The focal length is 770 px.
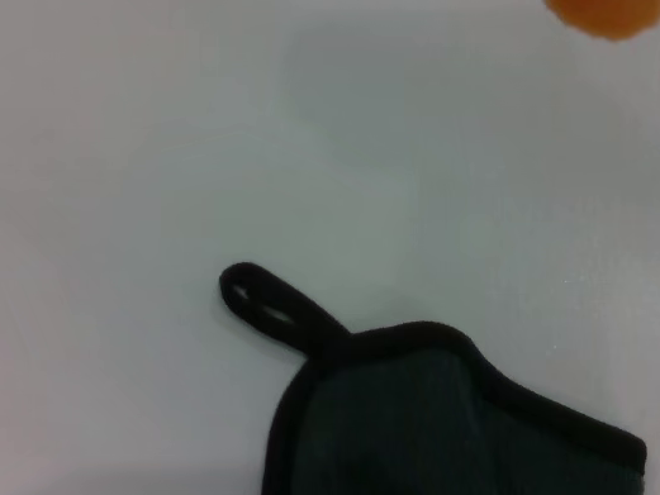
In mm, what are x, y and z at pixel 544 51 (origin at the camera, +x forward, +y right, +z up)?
(272, 74, 68)

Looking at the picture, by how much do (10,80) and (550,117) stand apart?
7.08 inches

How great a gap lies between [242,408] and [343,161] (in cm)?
8.6

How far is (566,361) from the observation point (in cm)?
22.3

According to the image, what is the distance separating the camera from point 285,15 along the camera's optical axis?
275 millimetres

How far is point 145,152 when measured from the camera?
248mm

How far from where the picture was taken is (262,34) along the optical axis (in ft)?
0.890

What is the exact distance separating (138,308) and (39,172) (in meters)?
0.058

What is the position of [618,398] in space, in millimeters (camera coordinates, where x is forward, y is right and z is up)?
(219, 81, -42)

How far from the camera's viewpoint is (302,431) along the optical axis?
20.5 cm

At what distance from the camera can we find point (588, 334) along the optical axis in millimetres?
227

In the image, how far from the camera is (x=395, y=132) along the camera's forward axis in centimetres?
25.5

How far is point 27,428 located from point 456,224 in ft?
0.452

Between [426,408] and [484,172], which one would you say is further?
[484,172]

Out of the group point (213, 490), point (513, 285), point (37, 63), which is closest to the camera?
point (213, 490)

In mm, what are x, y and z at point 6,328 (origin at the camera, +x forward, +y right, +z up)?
(221, -93, -23)

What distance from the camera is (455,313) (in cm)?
22.8

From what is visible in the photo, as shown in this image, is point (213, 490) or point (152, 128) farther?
point (152, 128)

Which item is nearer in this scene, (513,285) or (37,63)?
(513,285)

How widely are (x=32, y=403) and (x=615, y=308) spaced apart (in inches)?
6.65

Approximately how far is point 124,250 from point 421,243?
9.0 cm

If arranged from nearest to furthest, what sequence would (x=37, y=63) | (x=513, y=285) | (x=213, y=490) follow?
(x=213, y=490), (x=513, y=285), (x=37, y=63)

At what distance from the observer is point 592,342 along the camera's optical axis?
8.88 inches
